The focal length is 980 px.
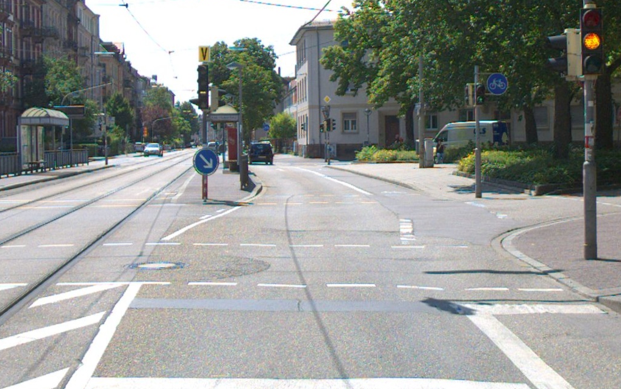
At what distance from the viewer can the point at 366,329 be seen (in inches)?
320

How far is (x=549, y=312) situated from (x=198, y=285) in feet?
12.2

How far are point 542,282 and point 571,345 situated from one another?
376 cm

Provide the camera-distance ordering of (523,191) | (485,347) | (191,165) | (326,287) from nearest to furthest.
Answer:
(485,347) → (326,287) → (191,165) → (523,191)

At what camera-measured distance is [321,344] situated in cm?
762

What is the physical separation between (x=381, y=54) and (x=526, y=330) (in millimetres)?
62001

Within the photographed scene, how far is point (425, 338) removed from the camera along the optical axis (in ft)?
25.7

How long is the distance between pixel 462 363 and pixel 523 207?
17.9 metres

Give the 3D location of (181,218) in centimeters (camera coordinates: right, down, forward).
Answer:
(-274, 49, 2104)

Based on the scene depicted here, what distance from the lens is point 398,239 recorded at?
16504mm

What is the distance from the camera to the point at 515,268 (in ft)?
41.4

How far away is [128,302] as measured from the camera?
9.49 metres

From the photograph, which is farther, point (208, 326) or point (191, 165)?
point (191, 165)

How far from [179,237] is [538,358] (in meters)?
9.82

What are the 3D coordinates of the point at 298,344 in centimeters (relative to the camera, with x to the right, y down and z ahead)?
(-9, 109, 761)

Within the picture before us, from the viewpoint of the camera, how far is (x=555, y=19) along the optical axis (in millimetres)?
31633

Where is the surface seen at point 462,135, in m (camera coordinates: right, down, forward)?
(9.80, -3.62, 63.17)

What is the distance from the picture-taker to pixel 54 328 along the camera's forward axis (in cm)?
810

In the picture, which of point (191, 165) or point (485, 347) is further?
point (191, 165)

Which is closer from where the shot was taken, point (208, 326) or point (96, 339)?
point (96, 339)

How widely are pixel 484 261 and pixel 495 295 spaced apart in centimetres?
309

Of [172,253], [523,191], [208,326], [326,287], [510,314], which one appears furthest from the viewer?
[523,191]

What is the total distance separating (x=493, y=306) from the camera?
953 centimetres
